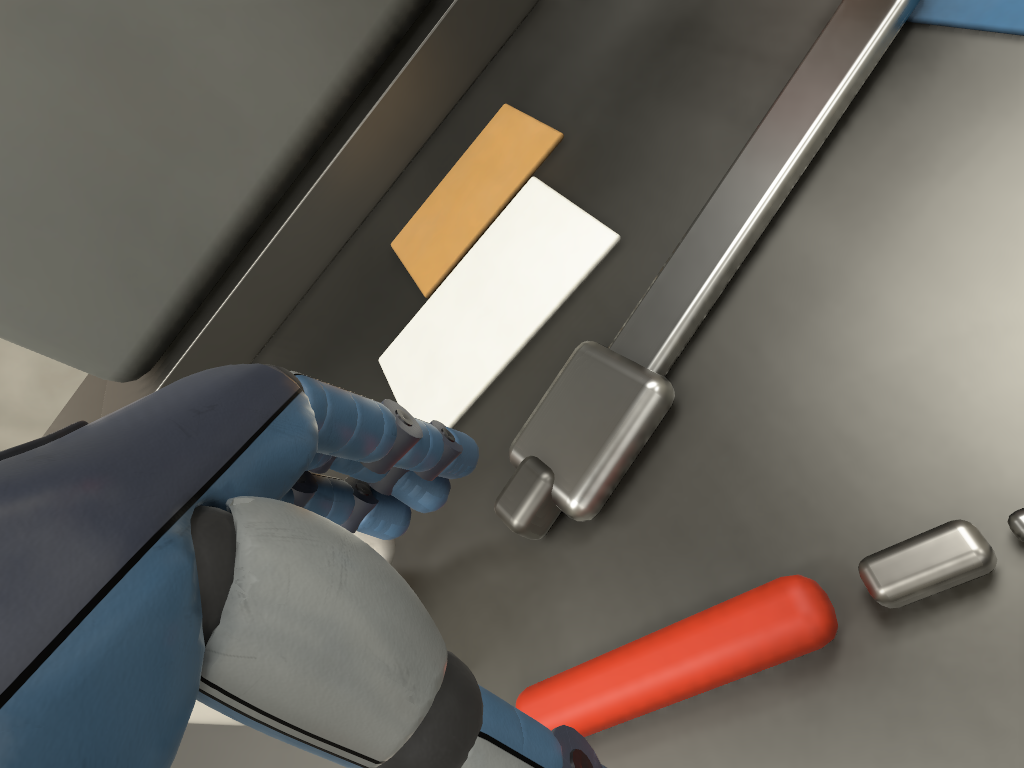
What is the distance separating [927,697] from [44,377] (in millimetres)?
3397

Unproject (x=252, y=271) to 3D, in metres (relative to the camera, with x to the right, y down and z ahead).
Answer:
(-0.211, -0.091, 0.509)

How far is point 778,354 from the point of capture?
222 mm

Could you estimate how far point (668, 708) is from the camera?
0.194m

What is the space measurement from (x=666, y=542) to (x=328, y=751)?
0.525 ft

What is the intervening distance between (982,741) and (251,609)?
16.7cm

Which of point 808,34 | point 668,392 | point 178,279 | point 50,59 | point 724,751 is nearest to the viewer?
point 724,751

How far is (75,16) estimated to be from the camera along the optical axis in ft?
1.306

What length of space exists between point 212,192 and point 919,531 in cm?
50.1

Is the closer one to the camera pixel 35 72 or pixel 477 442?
pixel 477 442

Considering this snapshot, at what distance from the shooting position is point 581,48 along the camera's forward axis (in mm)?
409

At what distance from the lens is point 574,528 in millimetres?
247

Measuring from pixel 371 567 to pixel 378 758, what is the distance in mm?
24

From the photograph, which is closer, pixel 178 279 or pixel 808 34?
pixel 808 34

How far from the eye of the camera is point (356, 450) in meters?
0.137

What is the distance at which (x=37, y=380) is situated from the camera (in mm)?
2762

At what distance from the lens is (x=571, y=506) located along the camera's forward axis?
23.4 cm

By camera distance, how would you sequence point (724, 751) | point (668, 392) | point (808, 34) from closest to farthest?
1. point (724, 751)
2. point (668, 392)
3. point (808, 34)

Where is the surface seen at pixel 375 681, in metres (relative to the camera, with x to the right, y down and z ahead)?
(-0.017, 0.037, 0.078)

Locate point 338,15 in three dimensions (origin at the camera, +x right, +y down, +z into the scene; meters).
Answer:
(-0.126, -0.267, 0.454)

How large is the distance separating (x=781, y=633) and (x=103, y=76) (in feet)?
1.667

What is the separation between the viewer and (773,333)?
0.227 metres

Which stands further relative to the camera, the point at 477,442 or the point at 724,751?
the point at 477,442
